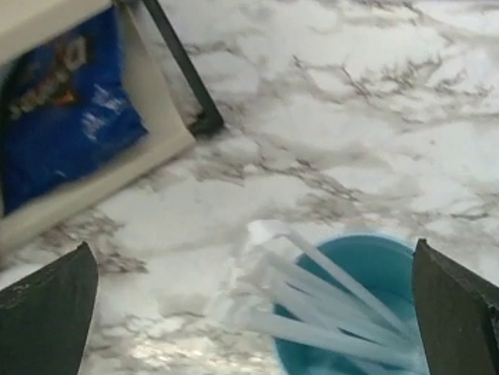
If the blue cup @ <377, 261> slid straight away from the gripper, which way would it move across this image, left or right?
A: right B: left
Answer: A
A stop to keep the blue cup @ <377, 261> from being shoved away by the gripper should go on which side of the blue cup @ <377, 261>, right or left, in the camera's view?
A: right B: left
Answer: A
